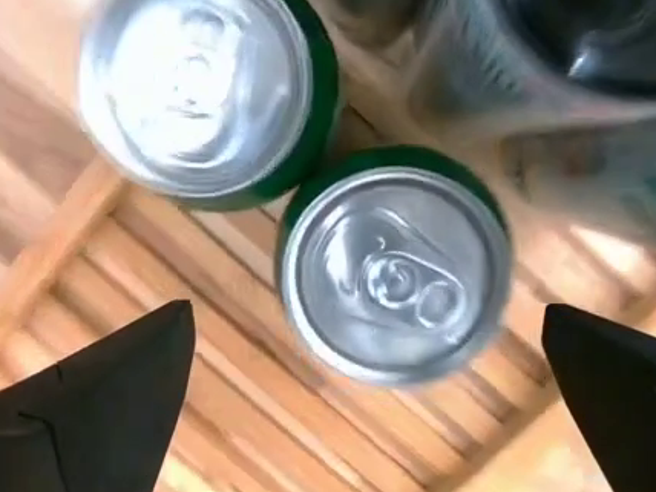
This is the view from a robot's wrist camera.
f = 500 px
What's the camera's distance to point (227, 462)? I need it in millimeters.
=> 270 millimeters
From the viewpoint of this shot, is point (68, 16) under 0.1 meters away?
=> no
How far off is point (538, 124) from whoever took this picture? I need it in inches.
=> 4.3 inches
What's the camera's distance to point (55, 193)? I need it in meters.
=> 0.252 meters
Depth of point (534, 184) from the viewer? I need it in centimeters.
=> 19.9 centimeters
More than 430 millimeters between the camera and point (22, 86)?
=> no
